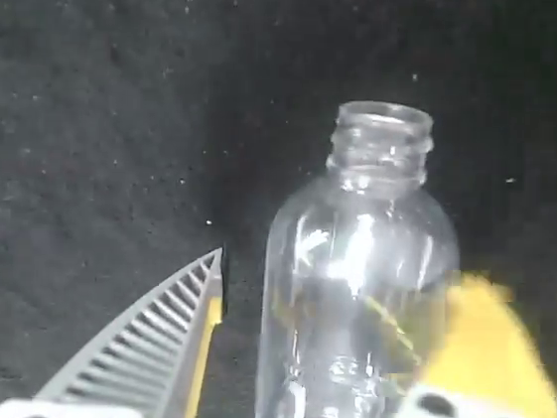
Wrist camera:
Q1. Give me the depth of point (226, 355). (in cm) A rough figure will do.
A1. 15 cm

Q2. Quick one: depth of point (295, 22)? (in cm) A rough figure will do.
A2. 11 cm

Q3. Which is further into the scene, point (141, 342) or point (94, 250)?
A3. point (94, 250)

